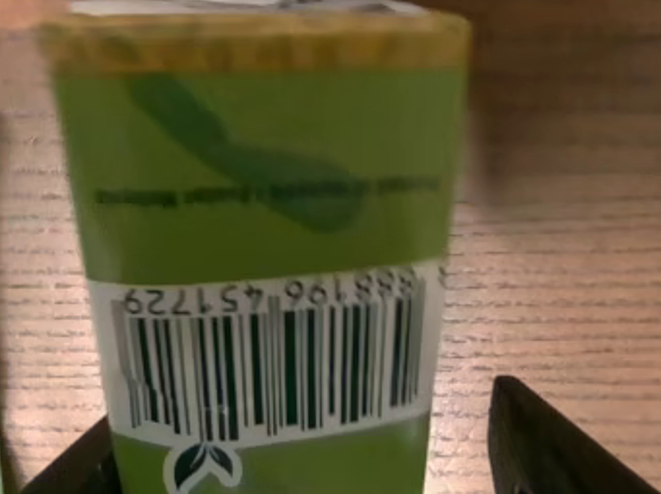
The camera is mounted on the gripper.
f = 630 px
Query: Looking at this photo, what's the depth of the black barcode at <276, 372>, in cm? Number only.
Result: 6.3
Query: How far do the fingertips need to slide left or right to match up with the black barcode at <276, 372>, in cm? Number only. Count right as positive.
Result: -0.3
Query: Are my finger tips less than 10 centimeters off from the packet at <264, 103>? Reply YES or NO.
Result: YES
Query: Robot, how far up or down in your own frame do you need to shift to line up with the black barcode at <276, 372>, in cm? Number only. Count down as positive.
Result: -3.0
